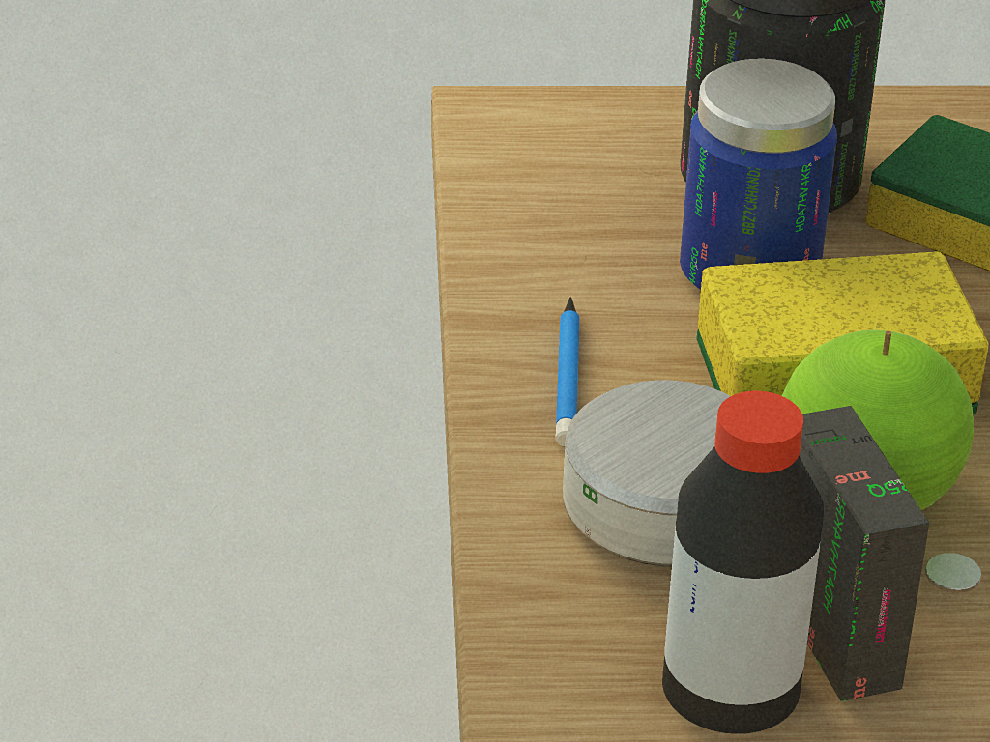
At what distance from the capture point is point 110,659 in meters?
2.213

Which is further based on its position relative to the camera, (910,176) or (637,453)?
(910,176)

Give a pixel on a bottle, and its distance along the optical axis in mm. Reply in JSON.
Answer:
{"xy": [743, 571], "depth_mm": 930}

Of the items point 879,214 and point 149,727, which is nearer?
point 879,214

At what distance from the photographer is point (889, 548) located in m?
0.950

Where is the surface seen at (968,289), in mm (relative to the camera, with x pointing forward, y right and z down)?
(1212, 217, -37)

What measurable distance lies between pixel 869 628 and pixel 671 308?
0.851 feet

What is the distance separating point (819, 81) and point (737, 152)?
5.3 centimetres

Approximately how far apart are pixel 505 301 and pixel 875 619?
0.947ft

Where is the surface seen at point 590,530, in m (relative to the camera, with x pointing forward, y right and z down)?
(1.055, 0.038, 0.064)

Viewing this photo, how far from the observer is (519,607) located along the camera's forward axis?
1.031m

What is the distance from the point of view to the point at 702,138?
115.9cm

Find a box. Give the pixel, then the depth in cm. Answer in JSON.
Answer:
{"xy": [861, 557], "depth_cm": 94.9}

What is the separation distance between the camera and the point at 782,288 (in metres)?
1.140

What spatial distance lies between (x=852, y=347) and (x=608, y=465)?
108 mm

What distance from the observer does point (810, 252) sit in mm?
1183

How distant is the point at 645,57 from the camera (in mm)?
3033

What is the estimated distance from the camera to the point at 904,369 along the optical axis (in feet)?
3.418
